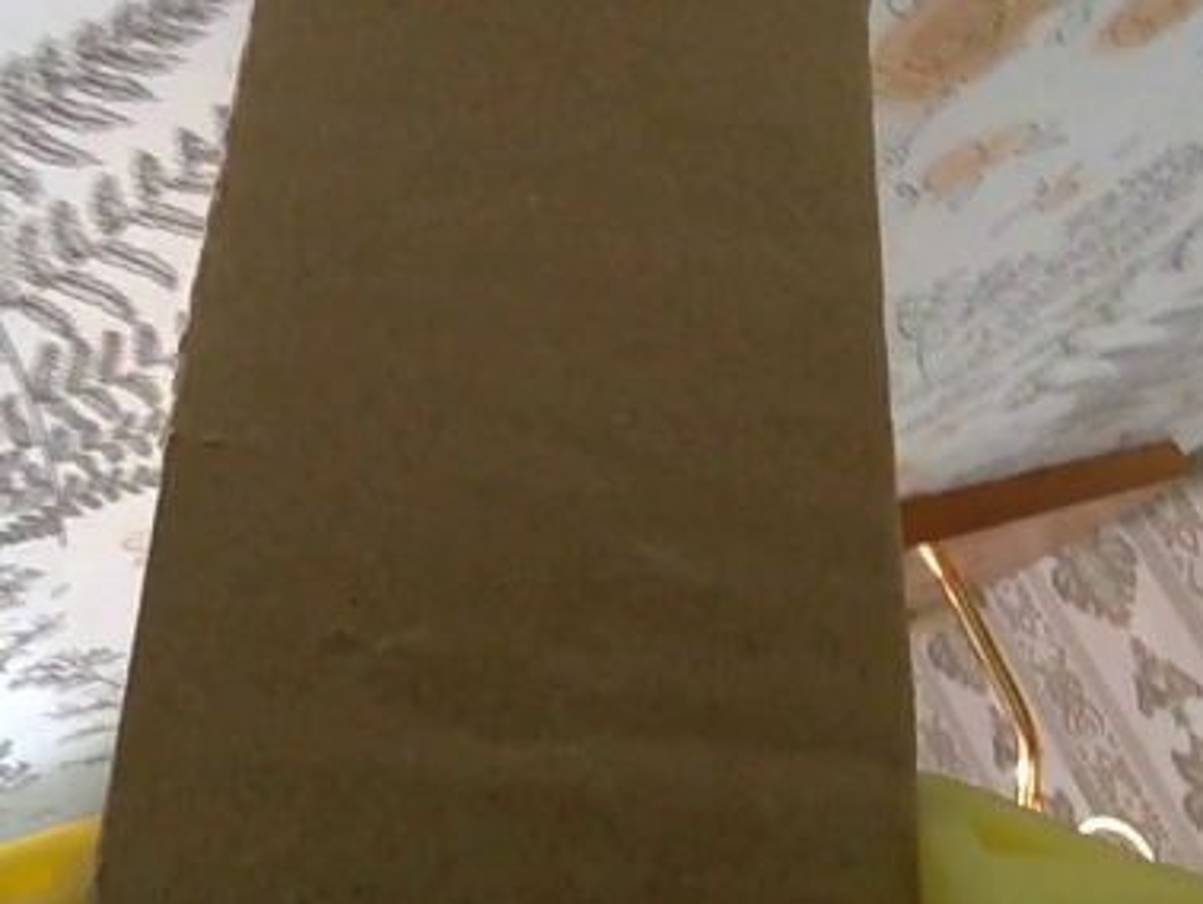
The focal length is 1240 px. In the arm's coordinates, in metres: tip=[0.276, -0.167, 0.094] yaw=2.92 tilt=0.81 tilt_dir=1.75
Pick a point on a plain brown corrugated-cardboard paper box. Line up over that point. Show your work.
Plain brown corrugated-cardboard paper box: at (510, 826)
Going straight down, the gripper lands at: (176, 62)
Error right in the image ≈ 0.002 m
Error up in the image ≈ 0.018 m, after correcting for the viewing angle (in raw pixels, the point is below the landing spot)
Image right, in the arm's axes = (cos(yaw), sin(yaw)) = (cos(2.92), sin(2.92)) = (-0.976, 0.220)
Image up, in the arm's axes = (-sin(yaw), cos(yaw)) = (-0.220, -0.976)
Move = error right × image right + error up × image up = 0.002 × (-0.976, 0.220) + 0.018 × (-0.220, -0.976) = (-0.006, -0.017) m
Goal = tip + move = (0.276, -0.167) + (-0.006, -0.017) = (0.270, -0.184) m
Length of the move = √((-0.006)² + (-0.017)²) = 0.018 m
Lined up before the move (within 0.02 m)? 0.018 < 0.02, so yes
